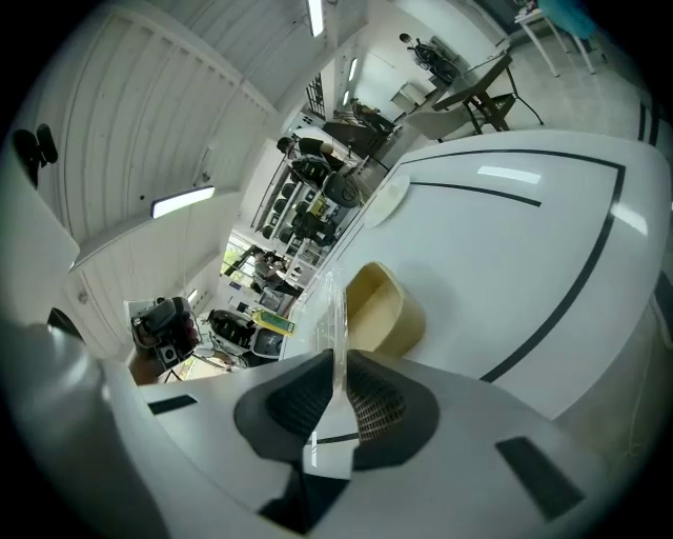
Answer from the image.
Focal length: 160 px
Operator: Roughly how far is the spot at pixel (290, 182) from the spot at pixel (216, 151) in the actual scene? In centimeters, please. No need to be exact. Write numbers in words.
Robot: One hundred sixty centimetres.
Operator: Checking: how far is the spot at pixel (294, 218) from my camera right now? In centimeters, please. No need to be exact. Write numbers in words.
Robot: Two hundred eighty-three centimetres.
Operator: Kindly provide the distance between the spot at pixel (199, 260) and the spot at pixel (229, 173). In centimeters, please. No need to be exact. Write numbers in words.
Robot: Two hundred twenty-eight centimetres.
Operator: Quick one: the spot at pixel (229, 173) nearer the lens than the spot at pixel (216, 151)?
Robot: No.
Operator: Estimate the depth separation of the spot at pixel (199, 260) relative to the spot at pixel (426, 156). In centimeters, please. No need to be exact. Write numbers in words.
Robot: Three hundred two centimetres.
